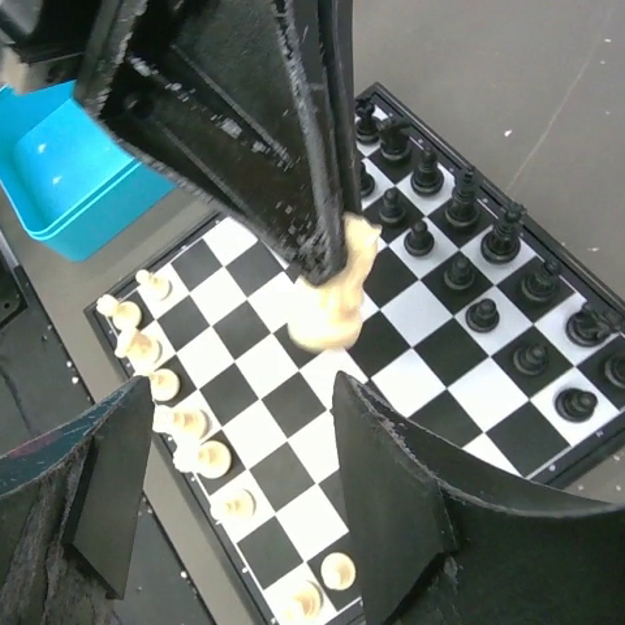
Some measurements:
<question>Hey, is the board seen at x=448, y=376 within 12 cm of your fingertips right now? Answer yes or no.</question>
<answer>no</answer>
